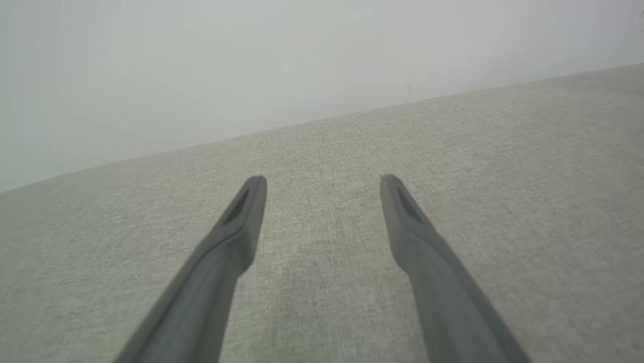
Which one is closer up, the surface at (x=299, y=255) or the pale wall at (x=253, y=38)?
The surface at (x=299, y=255).
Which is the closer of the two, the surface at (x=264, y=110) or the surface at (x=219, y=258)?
The surface at (x=219, y=258).
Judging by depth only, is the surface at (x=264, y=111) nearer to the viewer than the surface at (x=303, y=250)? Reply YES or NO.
NO.
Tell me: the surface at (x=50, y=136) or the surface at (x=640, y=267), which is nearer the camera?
The surface at (x=640, y=267).
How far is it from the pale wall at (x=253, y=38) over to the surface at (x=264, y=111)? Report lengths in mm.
115 millimeters.
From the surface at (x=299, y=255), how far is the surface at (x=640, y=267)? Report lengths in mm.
156 millimeters.
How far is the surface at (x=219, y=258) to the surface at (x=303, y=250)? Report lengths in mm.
84 millimeters.
